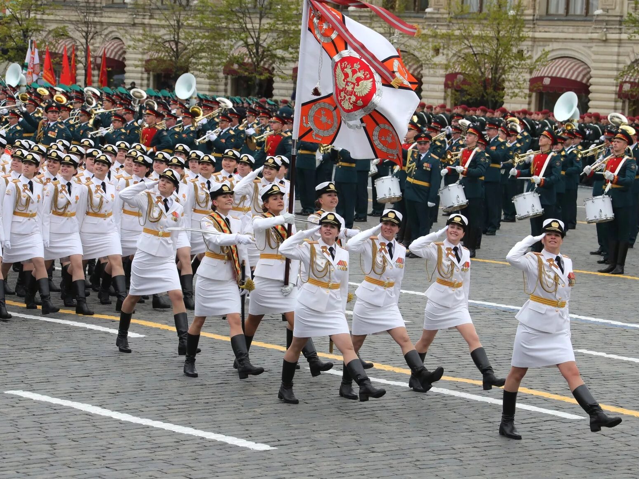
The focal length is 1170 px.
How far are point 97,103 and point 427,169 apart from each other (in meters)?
11.5

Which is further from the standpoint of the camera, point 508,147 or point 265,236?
point 508,147

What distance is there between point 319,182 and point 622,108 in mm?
26860

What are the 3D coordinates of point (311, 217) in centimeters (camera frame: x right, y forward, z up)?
(-7, 1018, 19)

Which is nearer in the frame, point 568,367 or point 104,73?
point 568,367

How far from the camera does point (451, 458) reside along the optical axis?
8.43 m

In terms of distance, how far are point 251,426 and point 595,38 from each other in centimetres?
4001

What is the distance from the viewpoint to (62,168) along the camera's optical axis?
1347cm

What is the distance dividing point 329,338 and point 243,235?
236 cm

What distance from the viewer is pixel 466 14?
153 feet

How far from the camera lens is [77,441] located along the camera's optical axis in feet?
27.8

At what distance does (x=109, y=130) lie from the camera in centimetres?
2201

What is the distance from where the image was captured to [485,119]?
28.6m

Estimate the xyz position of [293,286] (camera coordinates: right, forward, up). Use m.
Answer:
(-0.23, 10.75, -0.43)

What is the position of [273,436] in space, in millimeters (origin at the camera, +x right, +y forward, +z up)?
(-343, 8794, -1474)

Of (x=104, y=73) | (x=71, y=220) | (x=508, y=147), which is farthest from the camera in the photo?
(x=104, y=73)

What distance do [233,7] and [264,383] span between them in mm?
40177

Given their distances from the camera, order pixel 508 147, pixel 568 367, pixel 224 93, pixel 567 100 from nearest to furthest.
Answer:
pixel 568 367, pixel 508 147, pixel 567 100, pixel 224 93

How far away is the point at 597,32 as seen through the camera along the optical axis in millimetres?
46203

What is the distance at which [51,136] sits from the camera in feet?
69.6

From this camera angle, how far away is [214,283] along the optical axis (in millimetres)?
10341

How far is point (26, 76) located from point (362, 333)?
102 ft

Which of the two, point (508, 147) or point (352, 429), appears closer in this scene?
point (352, 429)
